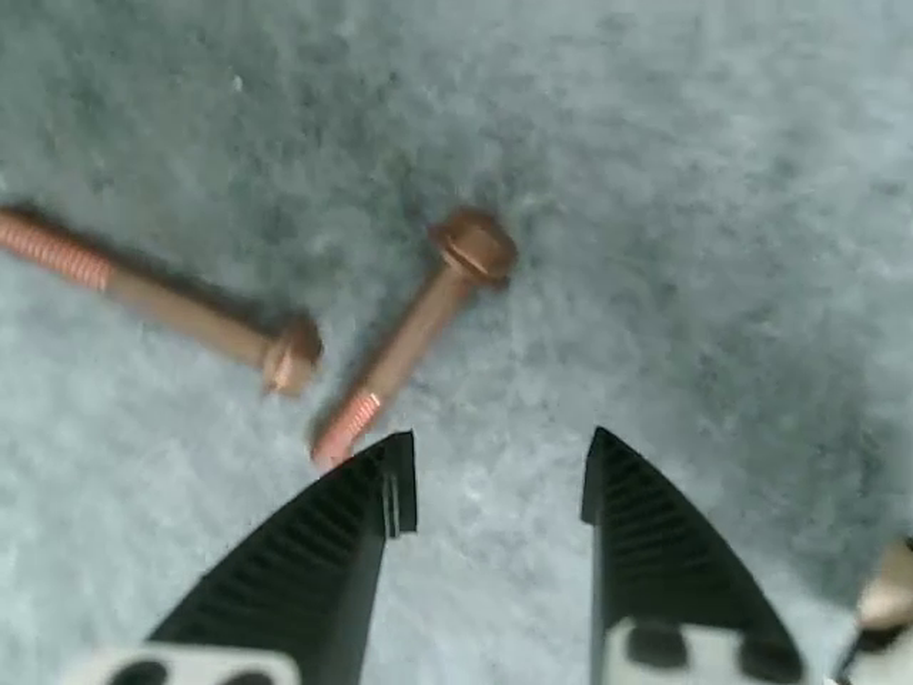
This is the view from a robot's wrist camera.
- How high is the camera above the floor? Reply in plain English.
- It's 146 millimetres up.
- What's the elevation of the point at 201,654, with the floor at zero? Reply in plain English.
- It's 92 millimetres up.
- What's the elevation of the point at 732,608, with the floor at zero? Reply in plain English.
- Its height is 89 millimetres.
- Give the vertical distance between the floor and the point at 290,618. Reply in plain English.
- It's 84 millimetres up.
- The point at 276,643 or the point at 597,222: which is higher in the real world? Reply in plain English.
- It's the point at 276,643.
